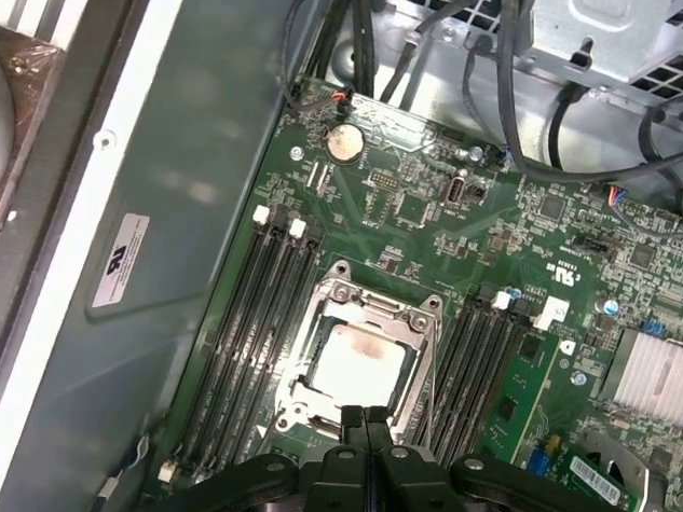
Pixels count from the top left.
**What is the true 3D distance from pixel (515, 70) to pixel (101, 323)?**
25.5 cm.

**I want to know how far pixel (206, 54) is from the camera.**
13.8 cm.

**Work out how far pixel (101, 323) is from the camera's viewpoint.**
13.5 cm.

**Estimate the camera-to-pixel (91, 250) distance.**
9.5 cm.

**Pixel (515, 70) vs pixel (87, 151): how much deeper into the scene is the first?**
16.4 cm.

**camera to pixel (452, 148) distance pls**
24.2 cm.

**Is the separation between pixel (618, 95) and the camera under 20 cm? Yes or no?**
No.

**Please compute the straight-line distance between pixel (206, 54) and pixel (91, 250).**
7.8 cm.

